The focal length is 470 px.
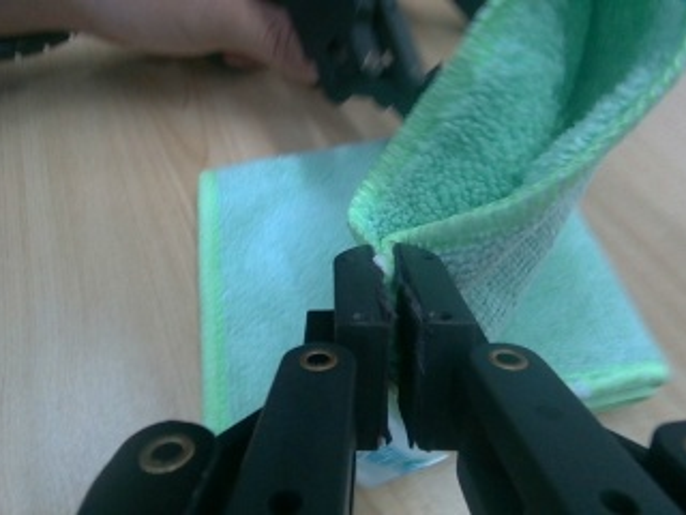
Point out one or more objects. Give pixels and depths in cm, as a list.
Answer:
- cloth (519, 140): 14.1 cm

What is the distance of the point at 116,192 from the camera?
0.206m

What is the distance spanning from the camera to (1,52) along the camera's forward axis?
9.77 inches

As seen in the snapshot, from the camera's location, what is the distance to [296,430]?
2.27 inches

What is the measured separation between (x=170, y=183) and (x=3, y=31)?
13.5 centimetres

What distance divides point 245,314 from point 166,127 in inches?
4.48

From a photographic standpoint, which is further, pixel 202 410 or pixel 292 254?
pixel 292 254

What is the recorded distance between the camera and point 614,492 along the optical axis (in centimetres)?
4.7

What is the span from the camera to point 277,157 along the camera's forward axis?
208 mm

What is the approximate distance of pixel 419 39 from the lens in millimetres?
246

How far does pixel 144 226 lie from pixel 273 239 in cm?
5.6

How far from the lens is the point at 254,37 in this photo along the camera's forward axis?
0.205 m

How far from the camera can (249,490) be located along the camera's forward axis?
0.049m

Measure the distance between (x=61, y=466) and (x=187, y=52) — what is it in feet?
0.618

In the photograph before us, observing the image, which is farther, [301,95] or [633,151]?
[301,95]

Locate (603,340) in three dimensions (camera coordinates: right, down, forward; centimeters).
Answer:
(8.3, 2.6, 14.7)

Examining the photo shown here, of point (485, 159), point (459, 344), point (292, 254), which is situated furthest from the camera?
point (292, 254)

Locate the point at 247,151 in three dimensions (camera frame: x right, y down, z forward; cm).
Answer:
(-4.4, -4.9, 21.3)
